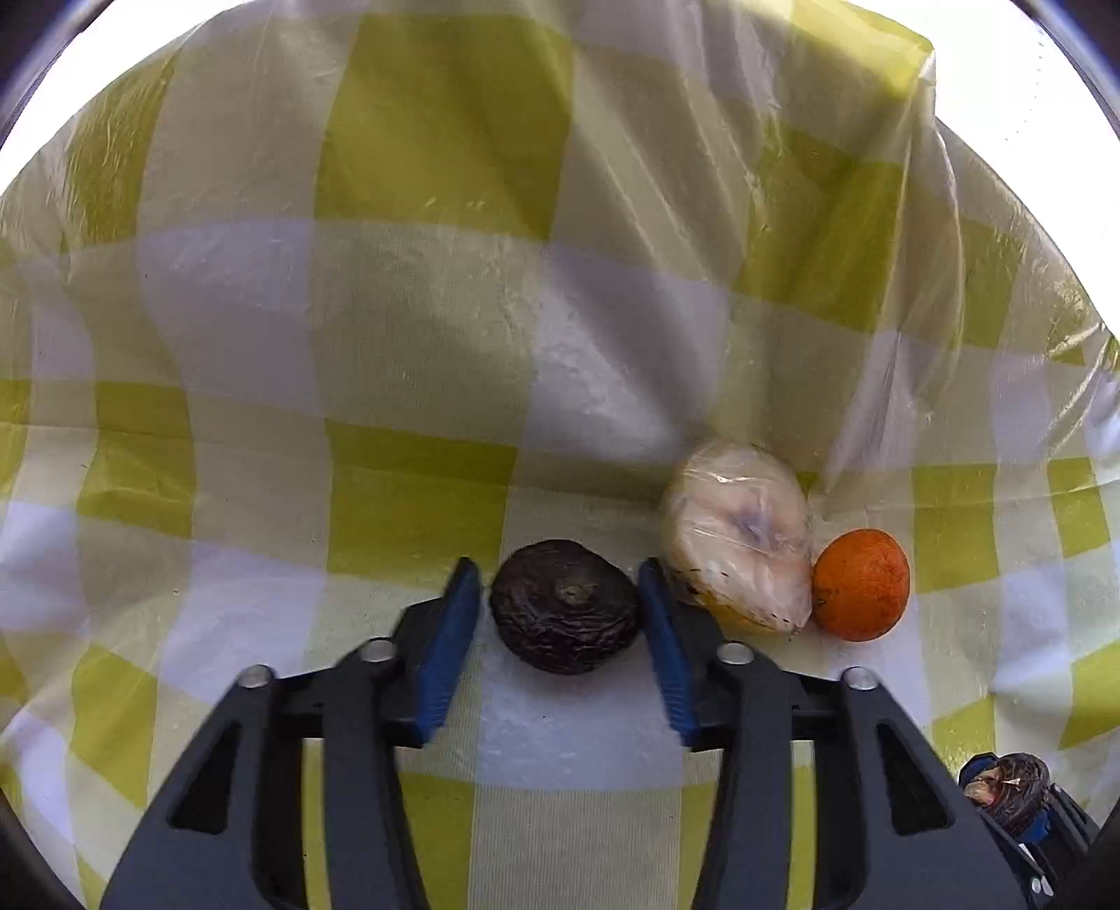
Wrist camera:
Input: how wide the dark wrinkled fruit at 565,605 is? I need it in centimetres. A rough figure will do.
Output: 4 cm.
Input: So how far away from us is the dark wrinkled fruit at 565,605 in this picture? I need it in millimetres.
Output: 101 mm.
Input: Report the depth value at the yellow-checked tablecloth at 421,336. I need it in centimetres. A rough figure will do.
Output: 10 cm.
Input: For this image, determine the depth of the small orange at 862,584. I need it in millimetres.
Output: 106 mm.
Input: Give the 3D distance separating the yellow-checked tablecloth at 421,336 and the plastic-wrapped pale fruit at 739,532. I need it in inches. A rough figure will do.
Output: 4 in.
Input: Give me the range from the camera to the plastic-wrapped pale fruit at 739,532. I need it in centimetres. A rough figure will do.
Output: 12 cm.
